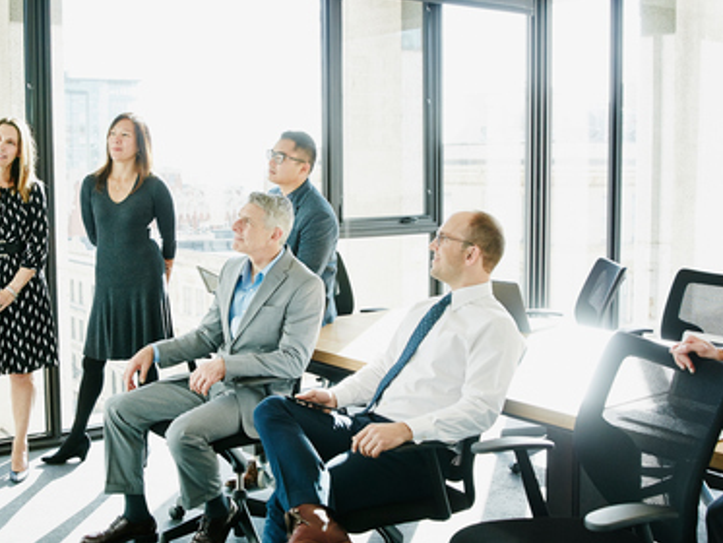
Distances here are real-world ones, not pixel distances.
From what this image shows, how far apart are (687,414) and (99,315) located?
109 inches

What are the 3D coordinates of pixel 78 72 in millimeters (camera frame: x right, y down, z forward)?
(-1510, -1060, 4867)

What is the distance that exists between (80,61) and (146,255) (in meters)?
1.34

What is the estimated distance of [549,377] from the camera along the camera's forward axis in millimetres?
3304

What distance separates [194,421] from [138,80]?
2.54 m

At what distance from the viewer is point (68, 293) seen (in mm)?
4893

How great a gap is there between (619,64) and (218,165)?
114 inches

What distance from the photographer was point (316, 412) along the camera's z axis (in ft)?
9.78

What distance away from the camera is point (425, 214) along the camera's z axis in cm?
657

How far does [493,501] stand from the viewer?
13.7ft

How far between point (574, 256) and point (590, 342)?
3.16 m

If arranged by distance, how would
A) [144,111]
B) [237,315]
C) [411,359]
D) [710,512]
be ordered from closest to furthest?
[710,512]
[411,359]
[237,315]
[144,111]

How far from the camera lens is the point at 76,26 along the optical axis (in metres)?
4.83

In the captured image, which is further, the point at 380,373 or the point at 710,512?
the point at 380,373

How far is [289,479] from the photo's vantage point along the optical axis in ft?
8.85

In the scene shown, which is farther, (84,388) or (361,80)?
(361,80)

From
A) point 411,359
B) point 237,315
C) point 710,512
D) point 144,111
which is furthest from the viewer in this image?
point 144,111

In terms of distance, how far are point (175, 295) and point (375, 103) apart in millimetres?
1954

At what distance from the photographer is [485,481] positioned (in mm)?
4413

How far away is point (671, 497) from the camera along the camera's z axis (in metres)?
2.31

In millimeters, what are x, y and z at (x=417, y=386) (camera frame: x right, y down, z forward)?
(170, 354, 2920)

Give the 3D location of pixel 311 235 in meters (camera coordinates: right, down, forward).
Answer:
(-0.21, -0.15, 3.90)

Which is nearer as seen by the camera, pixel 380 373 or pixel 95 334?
pixel 380 373
